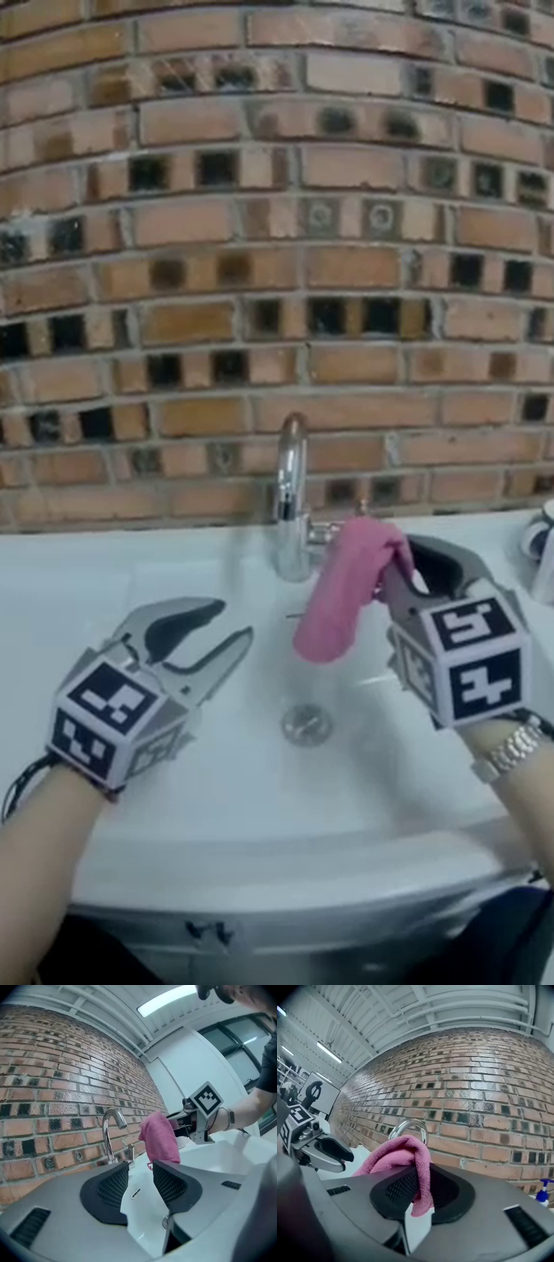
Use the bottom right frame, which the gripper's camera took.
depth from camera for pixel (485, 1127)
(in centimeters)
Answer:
24.5 centimeters
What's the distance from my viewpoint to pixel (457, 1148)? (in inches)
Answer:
10.9 inches
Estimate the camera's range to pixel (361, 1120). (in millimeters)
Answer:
691 millimeters
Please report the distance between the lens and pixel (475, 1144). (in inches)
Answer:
9.8 inches
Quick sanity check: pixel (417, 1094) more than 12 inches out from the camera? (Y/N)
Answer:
Y
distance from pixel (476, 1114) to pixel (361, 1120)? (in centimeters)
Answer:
84.9 centimeters
